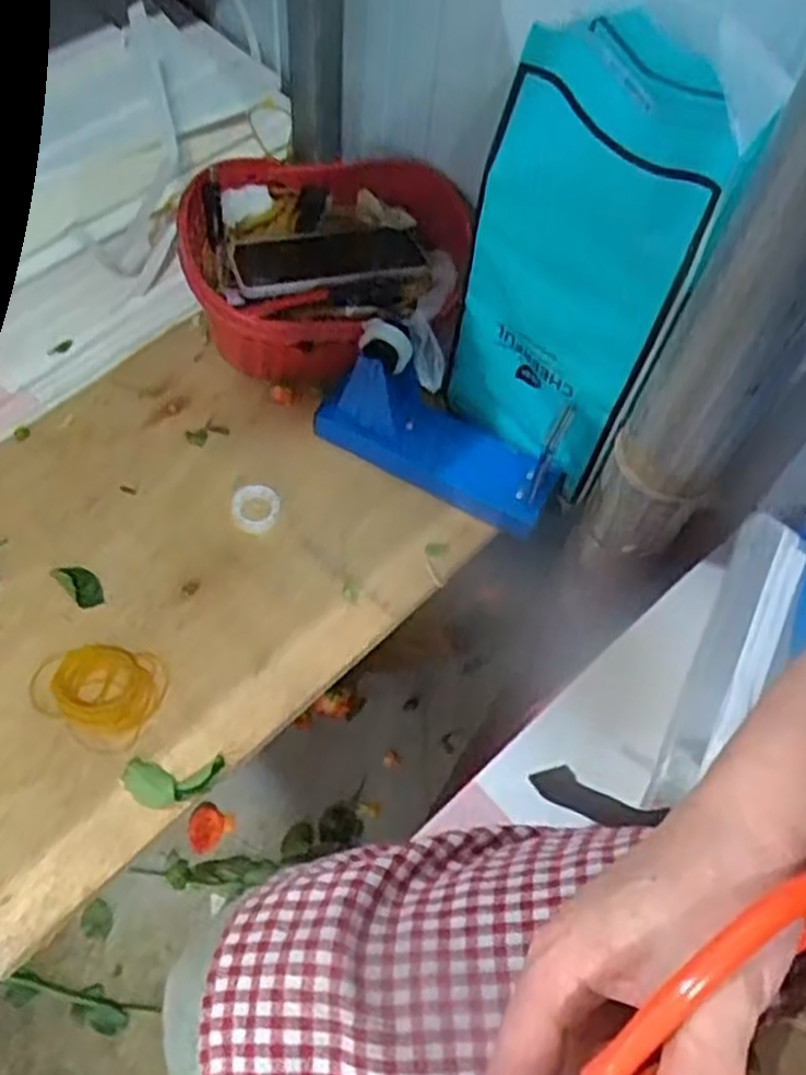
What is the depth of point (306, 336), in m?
0.645
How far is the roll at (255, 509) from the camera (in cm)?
67.6
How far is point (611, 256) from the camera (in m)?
0.530
